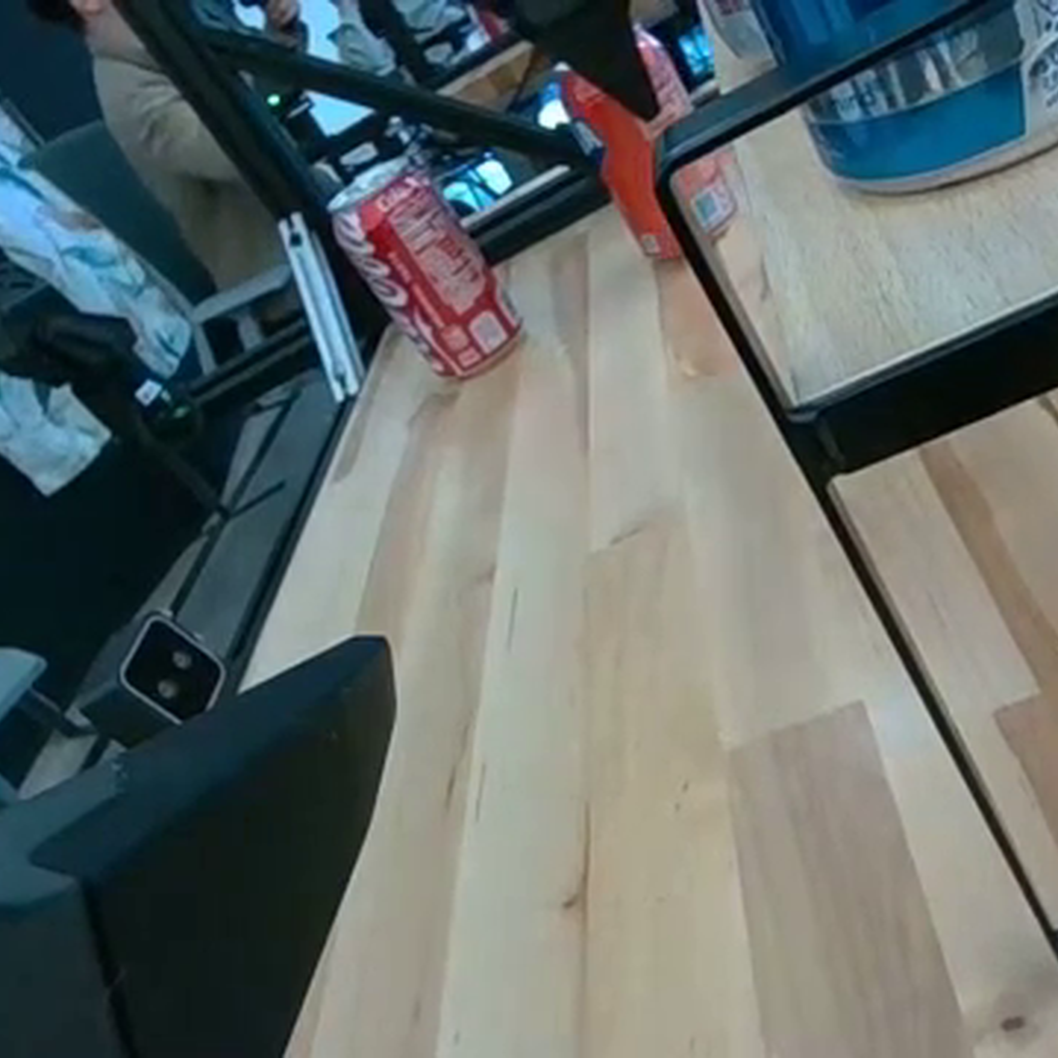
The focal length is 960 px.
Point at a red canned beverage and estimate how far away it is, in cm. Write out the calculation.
Position in the image: (404, 236)
Edge pixels: (359, 174), (491, 365)
Apparent span = √((491 - 359)² + (365 - 174)²) = 232 px
Real span ≈ 13.3 cm
Distance = focal length · real span / apparent span = 960 · 13.3 / 232 = 55.0 cm
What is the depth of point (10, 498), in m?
2.238
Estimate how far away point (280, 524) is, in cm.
64.0
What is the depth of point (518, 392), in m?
0.554
